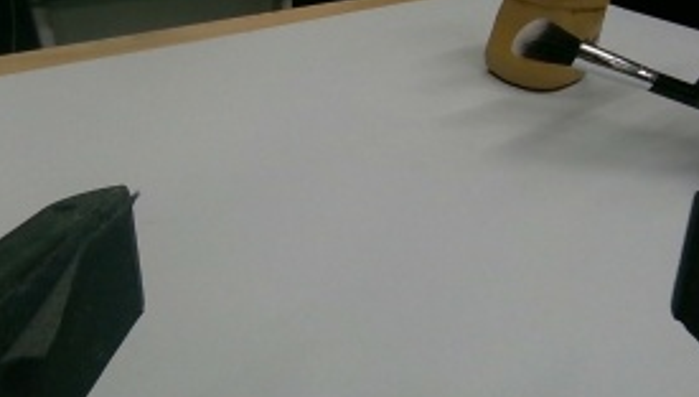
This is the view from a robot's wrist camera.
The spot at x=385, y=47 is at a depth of 46 centimetres.
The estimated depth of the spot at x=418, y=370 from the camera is 20 centimetres.
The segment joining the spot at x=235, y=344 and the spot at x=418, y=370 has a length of 7 centimetres.
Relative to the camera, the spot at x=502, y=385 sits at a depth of 19 centimetres.
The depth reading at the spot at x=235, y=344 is 20 centimetres.
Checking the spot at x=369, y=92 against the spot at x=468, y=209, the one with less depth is the spot at x=468, y=209.
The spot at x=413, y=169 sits 31 centimetres from the camera.
